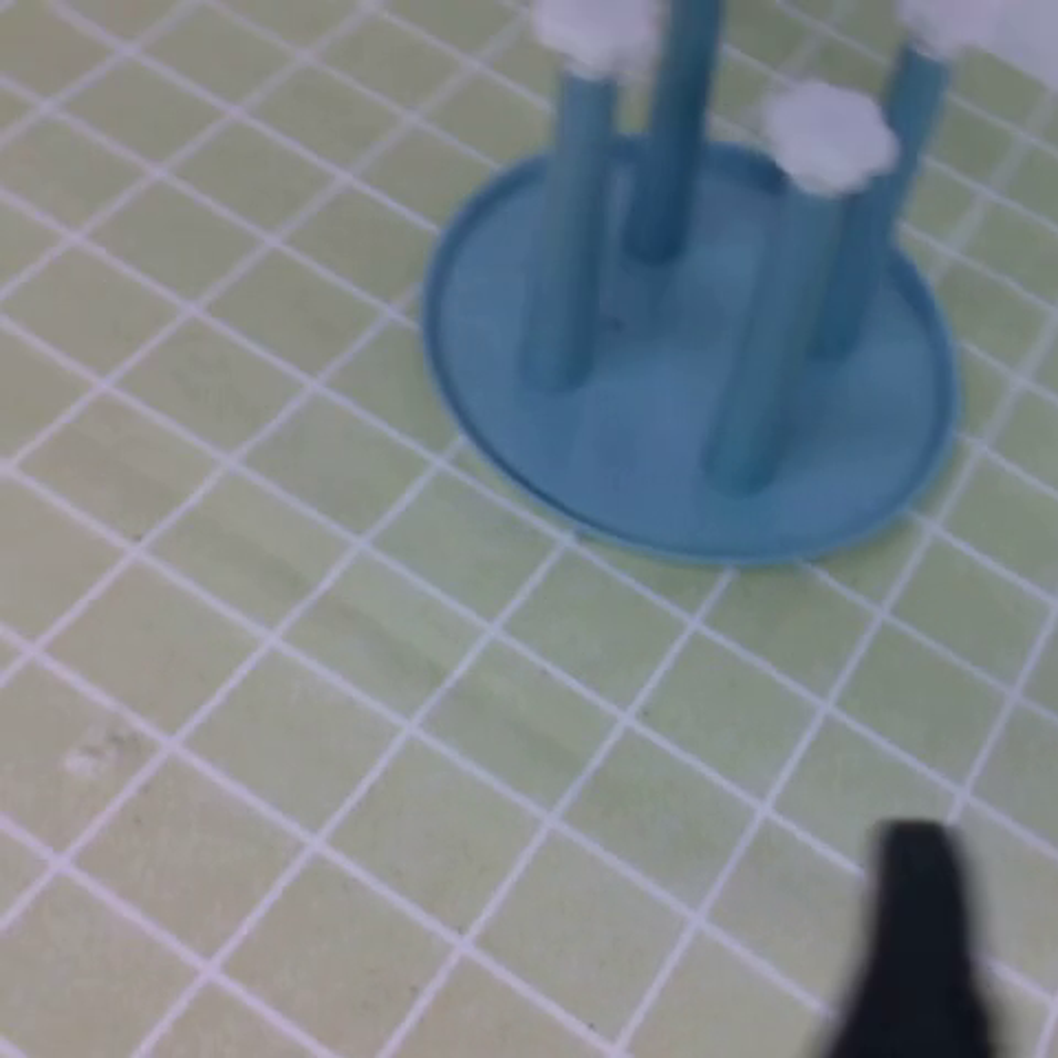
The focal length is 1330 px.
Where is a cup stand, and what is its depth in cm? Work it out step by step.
Pixel: (695, 375)
Opposite edges: (426, 282), (924, 282)
Apparent size = 924 - 426 = 498 px
True size ≈ 18.4 cm
Depth = focal length × true size / apparent size = 1330 × 18.4 / 498 = 49.1 cm
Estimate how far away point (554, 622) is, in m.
0.408
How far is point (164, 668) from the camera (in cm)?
37.8
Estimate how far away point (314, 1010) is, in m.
0.341
